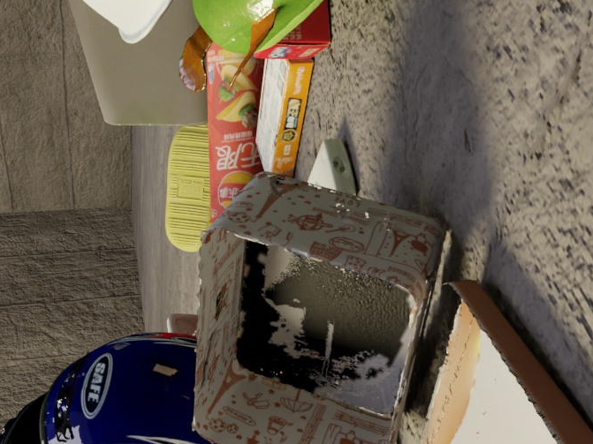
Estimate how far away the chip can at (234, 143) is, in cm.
89.9
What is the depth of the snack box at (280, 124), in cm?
79.5
